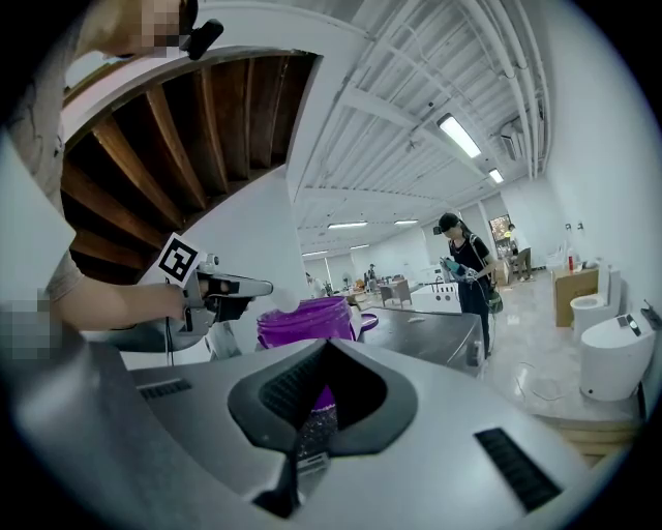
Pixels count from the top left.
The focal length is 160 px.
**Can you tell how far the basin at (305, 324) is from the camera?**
About 199 millimetres.

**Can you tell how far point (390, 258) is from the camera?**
About 4649 millimetres.

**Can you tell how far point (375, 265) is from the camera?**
About 4871 millimetres.

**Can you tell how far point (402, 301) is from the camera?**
About 4021 millimetres.

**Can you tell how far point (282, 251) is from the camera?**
About 1643 millimetres.

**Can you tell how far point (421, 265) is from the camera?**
About 4209 millimetres.

